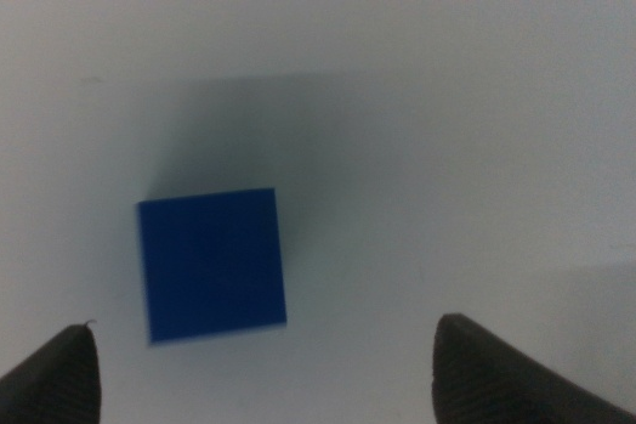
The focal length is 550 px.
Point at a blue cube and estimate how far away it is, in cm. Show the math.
Pixel: (208, 235)
Edge pixels: (205, 196), (219, 332)
Apparent size = √((219 − 205)² + (332 − 196)²) = 137 px
True size ≈ 5.2 cm
Depth = focal length × true size / apparent size = 550 × 5.2 / 137 = 20.9 cm
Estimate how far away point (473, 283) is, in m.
0.272
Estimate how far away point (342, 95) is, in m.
0.262
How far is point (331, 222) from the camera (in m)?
0.262
